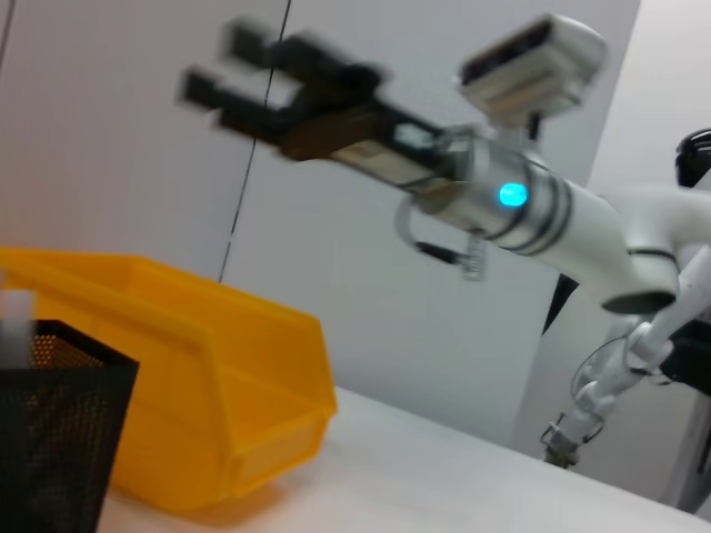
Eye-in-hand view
Work out how far the trash can at 210,410 is from the camera's viewpoint. Roughly is fine.
=> 39 cm from the camera.
How far would I have to move to get from the trash can at 210,410 to pixel 702,353 in a straight line? Roughly is fine.
=> About 173 cm.
What depth would a depth sensor at the camera report for pixel 378,283? Roughly is fine.
=> The camera is 84 cm from pixel 378,283.
Please verify whether the lens is less than 400 cm from pixel 623,99. True or false?
=> true
Now determine: pixel 639,424 or pixel 301,184, which is farther from the camera?
=> The farther one is pixel 639,424.
In this picture, how far from the camera is pixel 452,318? Roughly is fine.
=> Close to 82 cm.
